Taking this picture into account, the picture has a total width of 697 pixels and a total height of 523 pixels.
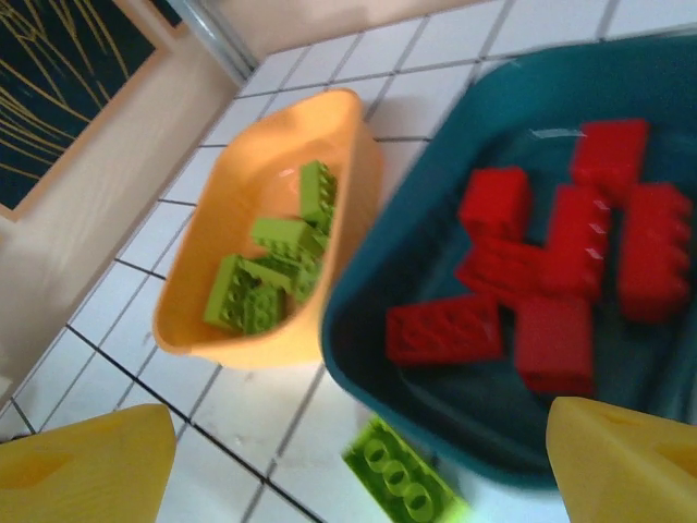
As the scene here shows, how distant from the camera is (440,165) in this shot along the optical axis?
28.1 centimetres

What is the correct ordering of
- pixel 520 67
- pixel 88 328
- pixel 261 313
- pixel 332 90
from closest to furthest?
1. pixel 520 67
2. pixel 261 313
3. pixel 332 90
4. pixel 88 328

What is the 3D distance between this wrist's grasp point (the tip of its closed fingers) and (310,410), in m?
0.210

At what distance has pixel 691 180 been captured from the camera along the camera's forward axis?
0.239 meters

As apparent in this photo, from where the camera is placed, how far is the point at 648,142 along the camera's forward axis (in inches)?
10.31

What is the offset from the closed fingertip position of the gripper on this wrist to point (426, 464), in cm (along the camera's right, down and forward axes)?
(3.7, 6.5, 12.1)

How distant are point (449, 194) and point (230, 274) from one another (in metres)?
0.189

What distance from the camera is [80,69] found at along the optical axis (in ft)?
1.874

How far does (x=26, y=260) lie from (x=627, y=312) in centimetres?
65.9

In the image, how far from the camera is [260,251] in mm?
406

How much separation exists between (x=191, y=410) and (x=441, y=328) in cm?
22.2

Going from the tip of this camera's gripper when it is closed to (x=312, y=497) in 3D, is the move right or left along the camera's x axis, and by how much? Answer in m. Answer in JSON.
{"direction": "left", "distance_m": 0.024}

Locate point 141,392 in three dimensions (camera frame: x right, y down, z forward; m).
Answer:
(-0.190, 0.116, 0.393)

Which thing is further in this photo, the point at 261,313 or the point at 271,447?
the point at 261,313

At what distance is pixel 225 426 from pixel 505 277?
0.746ft

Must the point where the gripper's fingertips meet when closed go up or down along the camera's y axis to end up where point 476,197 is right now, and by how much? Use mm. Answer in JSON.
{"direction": "up", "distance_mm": 78}

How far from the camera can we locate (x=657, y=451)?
6.6 cm

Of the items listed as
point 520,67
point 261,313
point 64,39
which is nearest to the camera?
point 520,67

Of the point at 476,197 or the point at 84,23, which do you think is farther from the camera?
the point at 84,23

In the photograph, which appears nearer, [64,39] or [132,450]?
[132,450]

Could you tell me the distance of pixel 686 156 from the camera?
0.248m

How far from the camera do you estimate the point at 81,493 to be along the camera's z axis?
64 millimetres

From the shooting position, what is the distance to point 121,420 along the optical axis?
0.081 m

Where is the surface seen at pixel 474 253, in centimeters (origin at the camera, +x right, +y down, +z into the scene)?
(7.9, -0.8, 26.8)

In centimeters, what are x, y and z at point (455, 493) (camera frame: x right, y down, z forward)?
(5.2, 10.9, 20.5)

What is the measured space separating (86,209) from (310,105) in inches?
15.71
